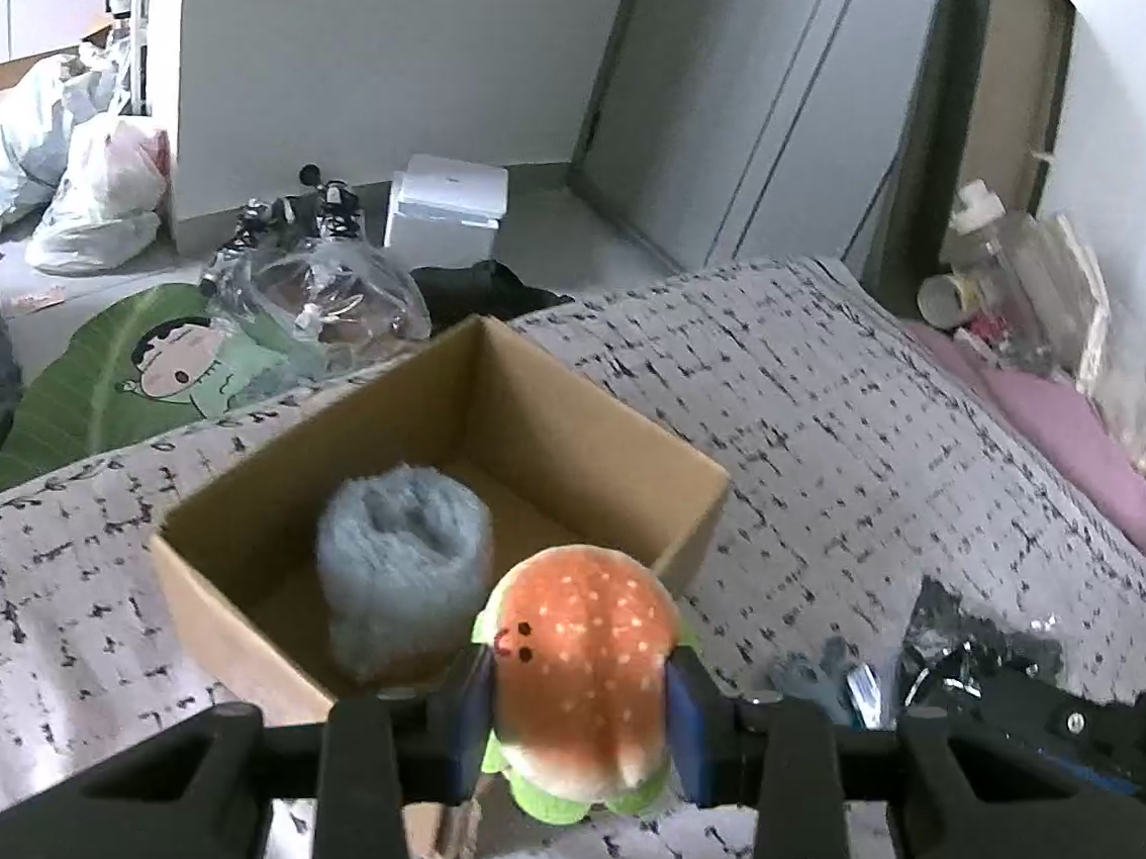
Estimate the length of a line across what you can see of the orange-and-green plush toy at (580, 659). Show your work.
Actual span: about 5.1 cm
Endpoints: (571, 545), (592, 806)
Span in the image = sqrt((592 - 571)^2 + (806 - 545)^2) = 262 px
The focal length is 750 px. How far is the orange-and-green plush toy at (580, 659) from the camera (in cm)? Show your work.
Depth = focal length * actual span / span in the image = 750 * 5.1 / 262 = 14.6 cm
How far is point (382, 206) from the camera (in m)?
1.31
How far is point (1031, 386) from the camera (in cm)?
66.6
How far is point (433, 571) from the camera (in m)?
0.29
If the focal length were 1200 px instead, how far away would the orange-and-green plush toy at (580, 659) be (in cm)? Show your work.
Depth = focal length * actual span / span in the image = 1200 * 5.1 / 262 = 23.4 cm
